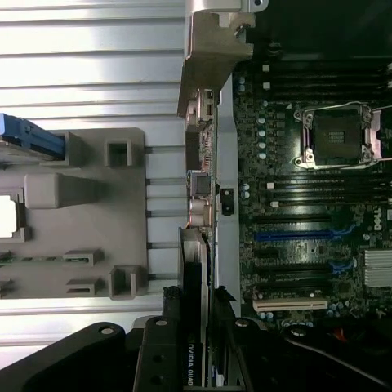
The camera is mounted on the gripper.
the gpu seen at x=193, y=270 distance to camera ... 6 inches
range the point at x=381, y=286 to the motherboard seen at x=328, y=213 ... 4 inches
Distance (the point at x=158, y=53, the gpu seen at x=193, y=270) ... 13 inches
